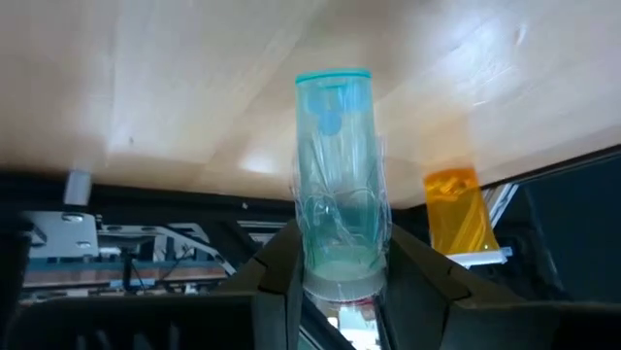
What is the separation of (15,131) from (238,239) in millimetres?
145

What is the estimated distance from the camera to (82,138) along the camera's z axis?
14.2 cm

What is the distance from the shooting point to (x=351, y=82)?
0.283ft

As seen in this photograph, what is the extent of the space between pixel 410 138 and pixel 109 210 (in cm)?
18.9

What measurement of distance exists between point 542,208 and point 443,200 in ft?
1.45

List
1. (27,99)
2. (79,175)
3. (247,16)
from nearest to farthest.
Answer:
1. (247,16)
2. (27,99)
3. (79,175)

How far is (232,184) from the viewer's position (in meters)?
0.22

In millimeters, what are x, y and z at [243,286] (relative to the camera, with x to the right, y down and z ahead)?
(-13, 21, 60)

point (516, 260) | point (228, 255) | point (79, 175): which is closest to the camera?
point (79, 175)

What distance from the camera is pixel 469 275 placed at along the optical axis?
64 mm

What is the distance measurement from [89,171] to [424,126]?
187 millimetres

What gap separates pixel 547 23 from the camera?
0.307 ft

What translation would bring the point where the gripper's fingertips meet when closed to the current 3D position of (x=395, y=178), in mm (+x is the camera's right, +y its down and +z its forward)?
(51, -19, 124)

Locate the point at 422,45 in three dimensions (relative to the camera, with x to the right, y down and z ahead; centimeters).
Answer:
(3.5, -4.2, 9.9)

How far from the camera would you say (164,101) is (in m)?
0.12

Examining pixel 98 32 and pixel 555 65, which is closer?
pixel 98 32

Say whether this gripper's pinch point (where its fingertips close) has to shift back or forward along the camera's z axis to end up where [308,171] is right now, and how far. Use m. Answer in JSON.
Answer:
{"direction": "back", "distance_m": 0.021}

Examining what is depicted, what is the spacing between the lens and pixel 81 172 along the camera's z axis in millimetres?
177

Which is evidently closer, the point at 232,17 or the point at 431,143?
the point at 232,17

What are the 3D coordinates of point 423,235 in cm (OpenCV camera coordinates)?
(11.9, 6.2, 33.7)

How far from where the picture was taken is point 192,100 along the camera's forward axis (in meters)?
0.12

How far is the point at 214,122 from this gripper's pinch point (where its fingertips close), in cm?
7.4

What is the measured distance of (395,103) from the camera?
5.24 inches

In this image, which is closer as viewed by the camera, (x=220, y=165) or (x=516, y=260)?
(x=220, y=165)

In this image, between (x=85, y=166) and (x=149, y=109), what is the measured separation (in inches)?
3.17

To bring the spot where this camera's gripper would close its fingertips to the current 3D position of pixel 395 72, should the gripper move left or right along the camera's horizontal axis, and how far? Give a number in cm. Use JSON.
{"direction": "right", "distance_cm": 1.9}

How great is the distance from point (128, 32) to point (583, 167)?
299mm
